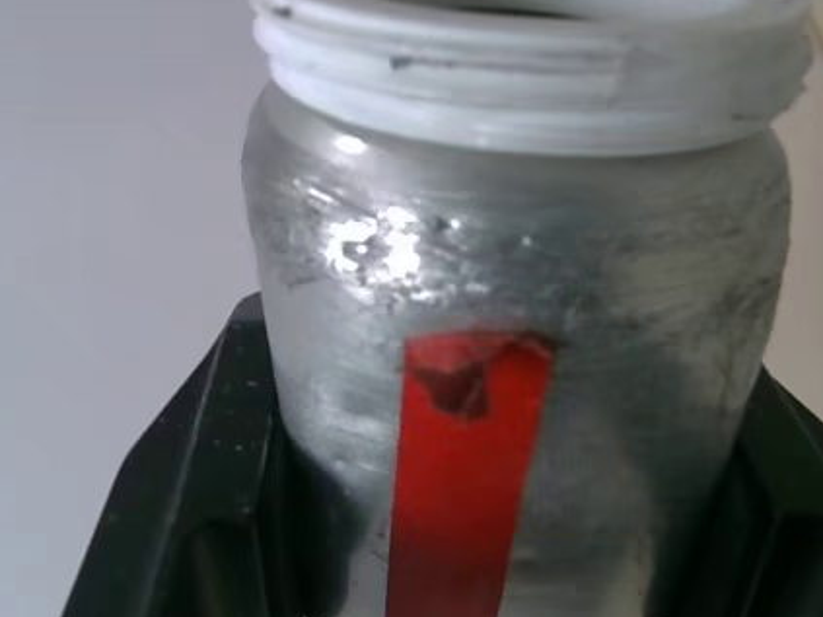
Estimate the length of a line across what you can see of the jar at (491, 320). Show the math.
Actual size ≈ 4.0 cm
Edges: (265, 307), (764, 337)
Size in pixels = √((764 − 265)² + (337 − 307)²) = 500 px
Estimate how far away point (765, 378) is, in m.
0.075
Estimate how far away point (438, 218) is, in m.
0.053
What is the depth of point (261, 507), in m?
0.060
